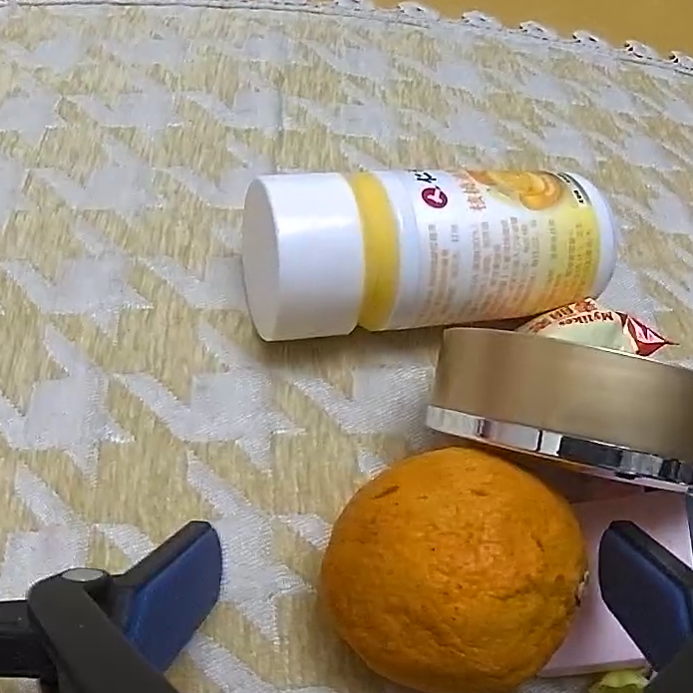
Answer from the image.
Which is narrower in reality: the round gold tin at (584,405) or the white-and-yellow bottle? The round gold tin
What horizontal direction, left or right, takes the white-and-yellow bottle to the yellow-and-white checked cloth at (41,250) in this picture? Left
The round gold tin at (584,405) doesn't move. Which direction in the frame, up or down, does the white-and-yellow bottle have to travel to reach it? Down
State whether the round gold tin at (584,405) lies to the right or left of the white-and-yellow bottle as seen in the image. Right
